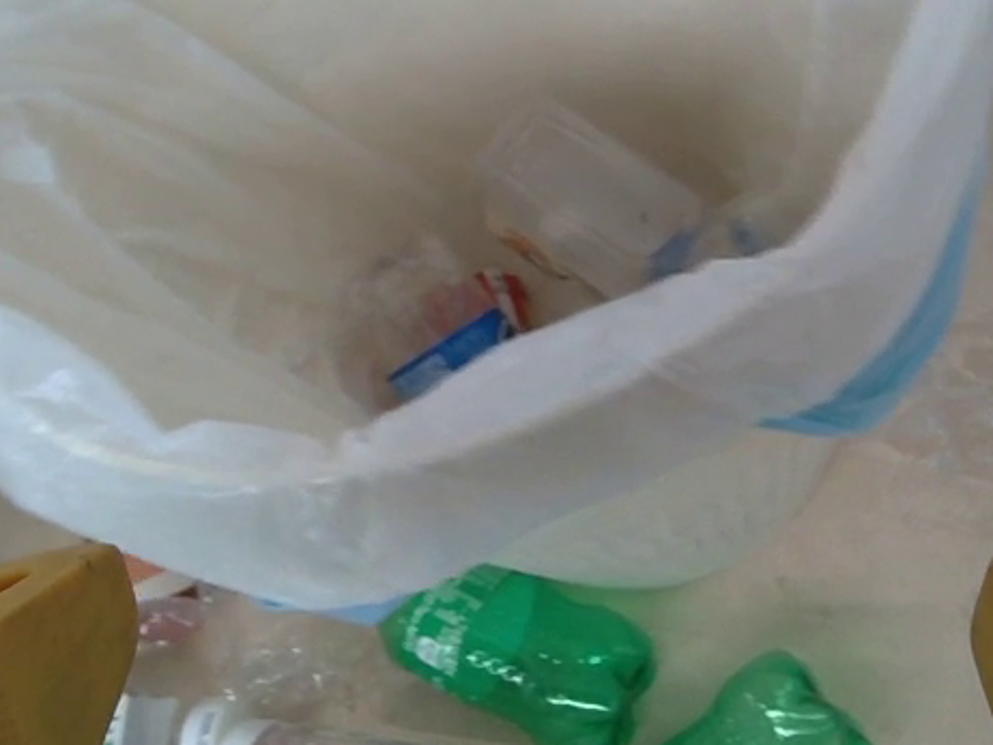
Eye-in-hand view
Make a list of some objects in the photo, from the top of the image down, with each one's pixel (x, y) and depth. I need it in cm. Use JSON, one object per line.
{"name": "clear plastic container", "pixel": [570, 198], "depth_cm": 37.0}
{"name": "crumpled clear plastic wrapper", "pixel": [282, 666], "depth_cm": 39.7}

